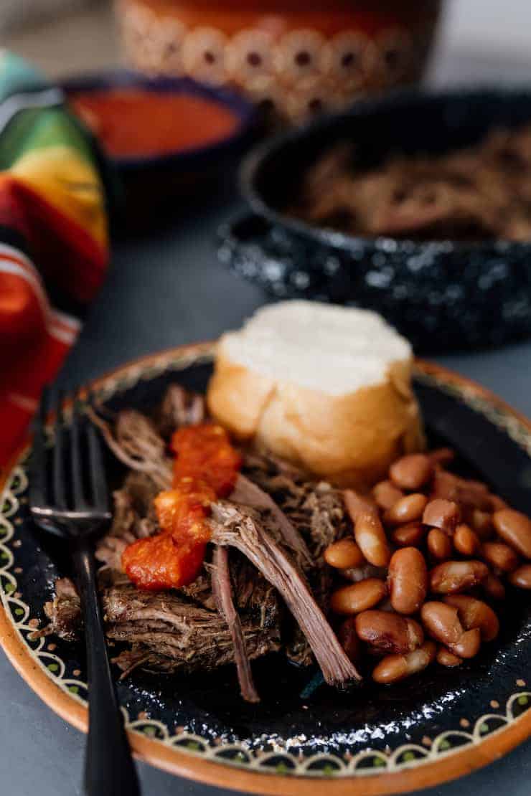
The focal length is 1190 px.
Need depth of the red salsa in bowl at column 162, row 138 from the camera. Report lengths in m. Looks like 0.692 m.
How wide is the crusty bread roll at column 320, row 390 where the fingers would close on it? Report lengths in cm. Around 8.8 cm across.
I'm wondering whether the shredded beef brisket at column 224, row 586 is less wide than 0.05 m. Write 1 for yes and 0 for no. 0
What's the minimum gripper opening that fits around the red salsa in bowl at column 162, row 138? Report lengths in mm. Close to 105 mm.
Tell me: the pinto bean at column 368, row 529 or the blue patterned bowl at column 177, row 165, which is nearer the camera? That would be the pinto bean.
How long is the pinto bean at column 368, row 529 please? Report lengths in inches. Maybe 1.1 in.
